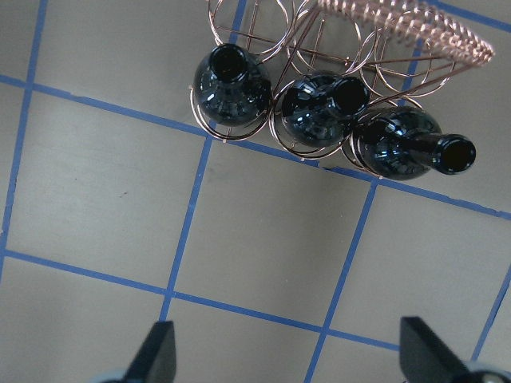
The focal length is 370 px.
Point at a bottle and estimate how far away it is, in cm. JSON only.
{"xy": [231, 81], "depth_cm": 24.4}
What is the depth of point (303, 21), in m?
0.47
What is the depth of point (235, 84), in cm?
24.7
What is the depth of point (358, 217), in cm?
52.5
